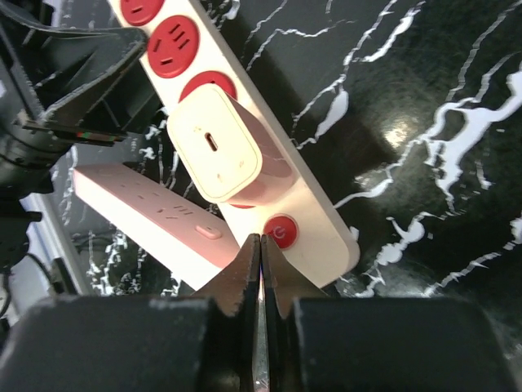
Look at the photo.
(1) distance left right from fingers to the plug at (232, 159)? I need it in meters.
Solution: Left: 0.009 m
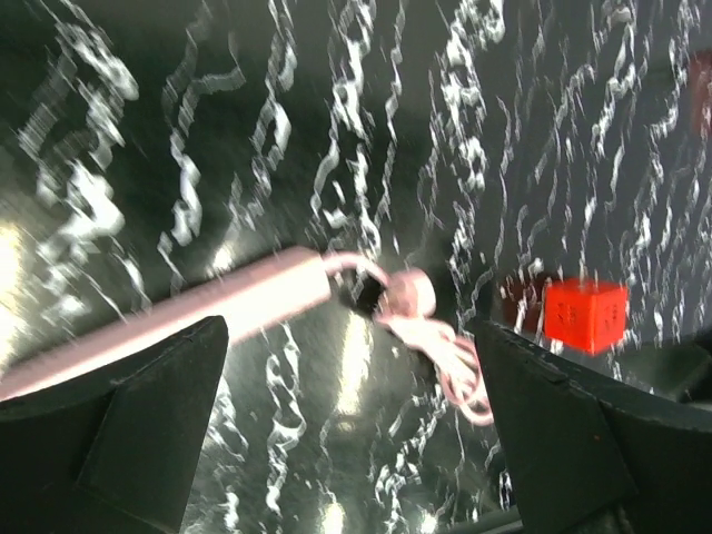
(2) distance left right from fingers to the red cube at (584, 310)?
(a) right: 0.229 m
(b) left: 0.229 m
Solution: (a) right: 0.229 m
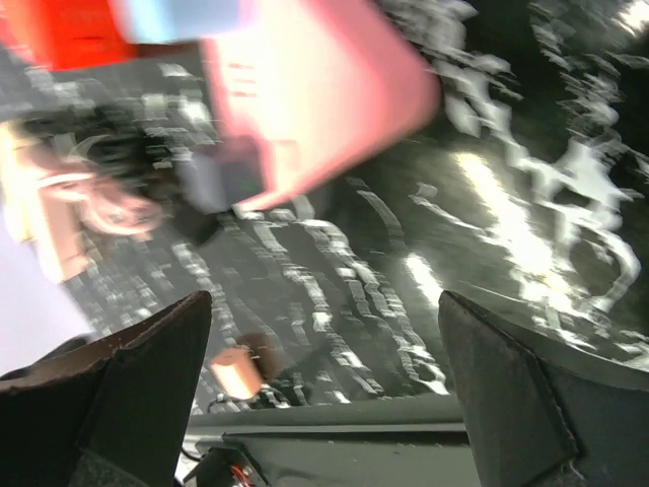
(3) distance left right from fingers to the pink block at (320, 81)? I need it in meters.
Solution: Left: 0.001 m
